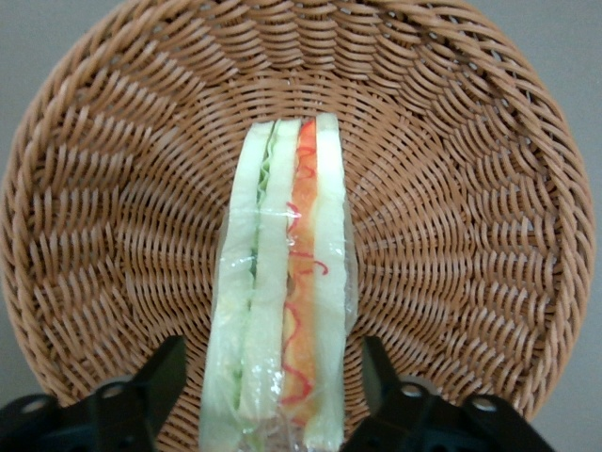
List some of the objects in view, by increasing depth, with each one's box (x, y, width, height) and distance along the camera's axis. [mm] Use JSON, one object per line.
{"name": "wrapped sandwich", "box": [199, 114, 158, 338], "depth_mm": 132}
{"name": "brown wicker basket", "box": [1, 0, 593, 451], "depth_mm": 215}

